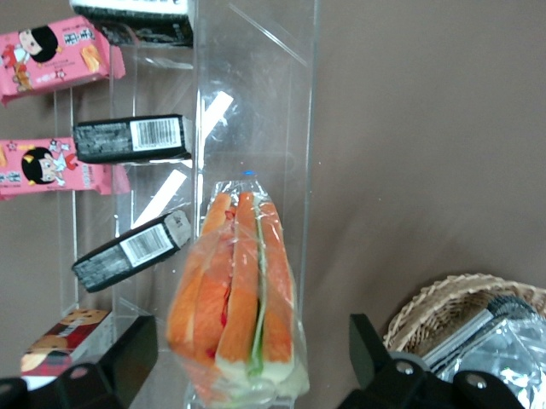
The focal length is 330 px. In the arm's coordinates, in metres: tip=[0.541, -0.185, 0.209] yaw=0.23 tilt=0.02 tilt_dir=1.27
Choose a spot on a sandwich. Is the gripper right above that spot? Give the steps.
Sandwich: pixel (240, 298)
Spot straight below the gripper: (256, 317)
Error right in the image ~ -0.006 m
Error up in the image ~ 0.015 m
Image right, in the arm's axes = (cos(yaw), sin(yaw)) = (cos(0.23), sin(0.23)) = (0.974, 0.228)
Image up, in the arm's axes = (-sin(yaw), cos(yaw)) = (-0.228, 0.974)
Move = error right * image right + error up * image up = -0.006 * (0.974, 0.228) + 0.015 * (-0.228, 0.974) = (-0.009, 0.013) m
Goal = tip + move = (0.541, -0.185) + (-0.009, 0.013) = (0.532, -0.172) m
Distance to move = sqrt((-0.009)**2 + 0.013**2) = 0.016 m
Lined up (within 0.02 m)? 0.016 < 0.02, so yes
